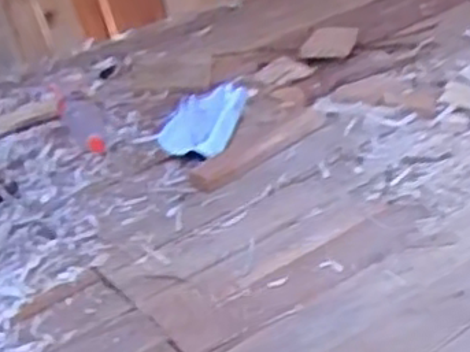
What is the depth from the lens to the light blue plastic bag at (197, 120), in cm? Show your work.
Edge pixels: (232, 82), (181, 157)
Actual size parallel to the image plane ≈ 16.1 cm
Apparent size = √((232 − 181)² + (157 − 82)²) = 91 px
Focal length ≈ 810 px
Distance = focal length × actual size ÷ apparent size = 810 × 16.1 ÷ 91 = 143.3 cm
